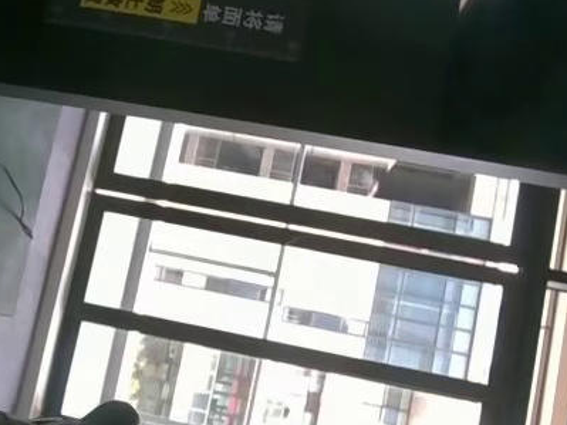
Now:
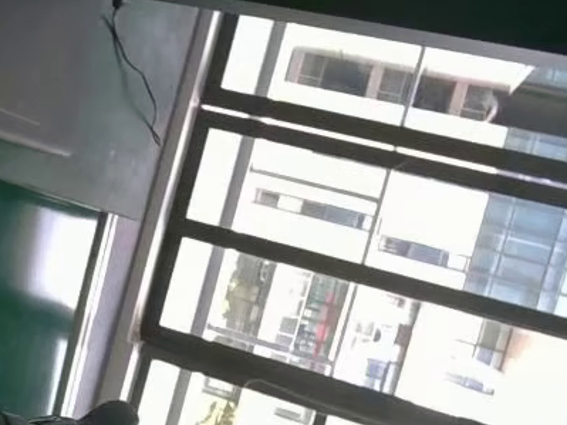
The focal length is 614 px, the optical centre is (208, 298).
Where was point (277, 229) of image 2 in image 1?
[180, 307]
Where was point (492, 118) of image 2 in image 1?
[374, 193]
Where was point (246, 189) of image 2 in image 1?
[147, 269]
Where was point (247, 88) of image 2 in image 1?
[142, 172]
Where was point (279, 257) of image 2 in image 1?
[181, 337]
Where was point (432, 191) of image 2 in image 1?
[324, 263]
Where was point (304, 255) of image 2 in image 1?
[206, 332]
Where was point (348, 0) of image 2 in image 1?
[196, 98]
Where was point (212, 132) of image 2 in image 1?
[107, 216]
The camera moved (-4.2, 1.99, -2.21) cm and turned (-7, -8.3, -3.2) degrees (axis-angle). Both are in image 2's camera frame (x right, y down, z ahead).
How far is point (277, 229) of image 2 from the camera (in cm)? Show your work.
Same point in image 1: (180, 307)
Lens distortion: small
Without the rotation = (180, 307) rotated by (7, 8.3, 3.2) degrees = (271, 232)
Parallax in x = 271 − 277 = -6 px, too small to triangulate
Depth by eye ≈ 294.6 cm
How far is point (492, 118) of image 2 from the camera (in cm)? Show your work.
Same point in image 1: (374, 193)
Lens distortion: small
Without the rotation = (374, 193) rotated by (7, 8.3, 3.2) degrees = (489, 119)
Parallax in x = 489 − 492 = -3 px, too small to triangulate
Depth by eye ≈ 262.9 cm
